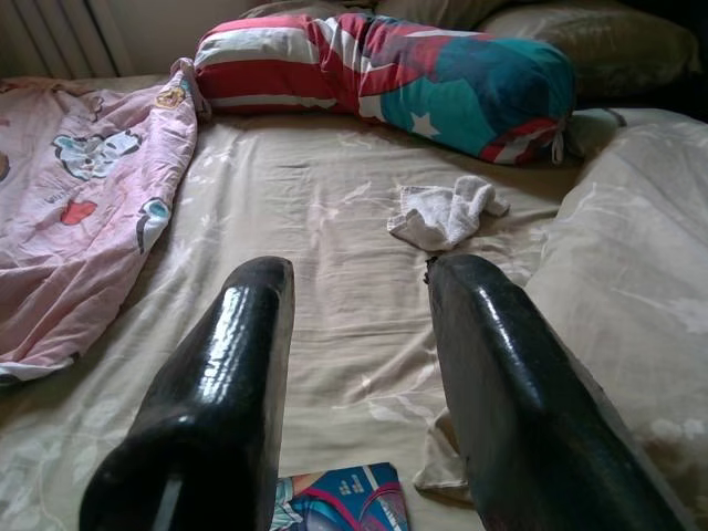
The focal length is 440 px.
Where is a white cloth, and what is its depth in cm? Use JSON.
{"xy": [438, 216], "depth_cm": 67.4}
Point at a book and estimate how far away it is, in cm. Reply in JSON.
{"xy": [360, 498], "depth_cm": 36.4}
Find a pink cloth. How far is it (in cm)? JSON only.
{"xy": [94, 160], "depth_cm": 88.2}
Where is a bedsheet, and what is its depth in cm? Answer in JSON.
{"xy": [295, 188], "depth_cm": 79.5}
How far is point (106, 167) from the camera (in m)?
0.861
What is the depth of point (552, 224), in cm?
65.9
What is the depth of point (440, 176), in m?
0.792
